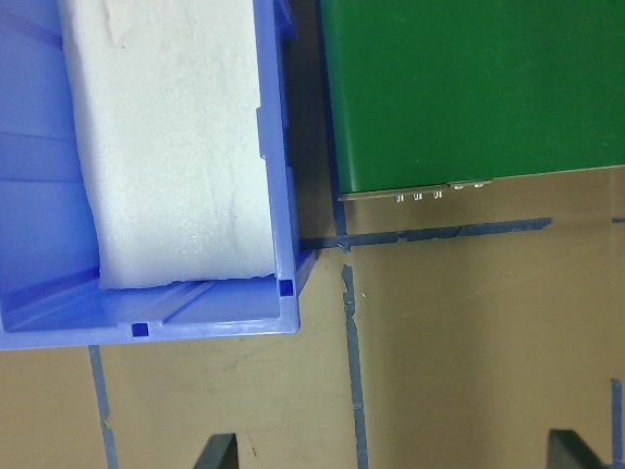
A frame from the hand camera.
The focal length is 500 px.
how far ahead along the gripper direction is the foam @ x=163, y=75 25.8 cm
how much do we shift the wrist sideways to center the fingers on the foam @ x=163, y=75 Left by 16.0 cm
Up or down, and how much, to bring the fingers in line with the foam @ x=163, y=75 in the wrist camera picture? Up by 17.7 cm
